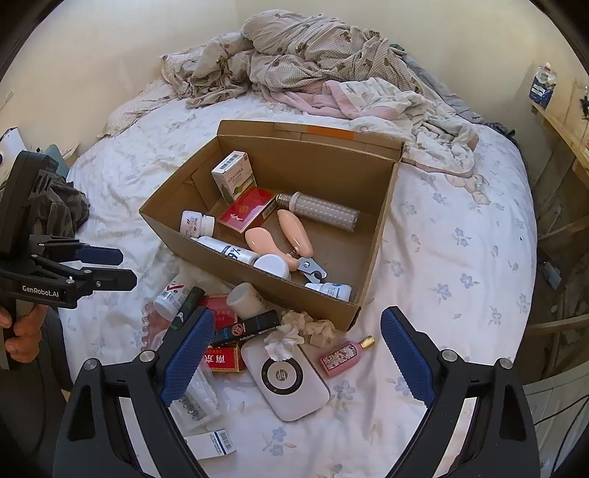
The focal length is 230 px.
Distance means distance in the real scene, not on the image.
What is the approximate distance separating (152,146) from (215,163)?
0.354m

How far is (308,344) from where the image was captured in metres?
0.206

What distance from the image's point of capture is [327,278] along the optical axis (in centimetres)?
26.0

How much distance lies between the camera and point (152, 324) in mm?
228

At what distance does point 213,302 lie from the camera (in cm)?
23.7

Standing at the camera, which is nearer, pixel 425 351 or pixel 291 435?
pixel 425 351

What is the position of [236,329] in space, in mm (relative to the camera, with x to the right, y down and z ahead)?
(-55, 79, 202)

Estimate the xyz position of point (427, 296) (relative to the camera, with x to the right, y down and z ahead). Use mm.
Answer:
(167, 61, 246)

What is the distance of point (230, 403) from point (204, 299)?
120mm

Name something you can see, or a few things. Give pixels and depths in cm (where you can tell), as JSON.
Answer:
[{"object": "crumpled checked quilt", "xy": [302, 47]}, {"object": "cream fabric flower scrunchie", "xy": [306, 329], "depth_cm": 20.0}, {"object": "gold cap", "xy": [367, 342], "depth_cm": 21.1}]

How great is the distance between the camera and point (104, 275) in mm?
142

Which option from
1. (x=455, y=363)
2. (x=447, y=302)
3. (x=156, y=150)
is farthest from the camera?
(x=156, y=150)

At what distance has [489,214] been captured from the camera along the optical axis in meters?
0.298

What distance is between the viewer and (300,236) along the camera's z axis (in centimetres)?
27.1

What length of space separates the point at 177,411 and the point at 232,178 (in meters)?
0.297

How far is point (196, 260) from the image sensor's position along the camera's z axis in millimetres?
252

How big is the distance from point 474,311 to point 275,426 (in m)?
0.273

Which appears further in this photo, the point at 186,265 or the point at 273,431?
the point at 186,265
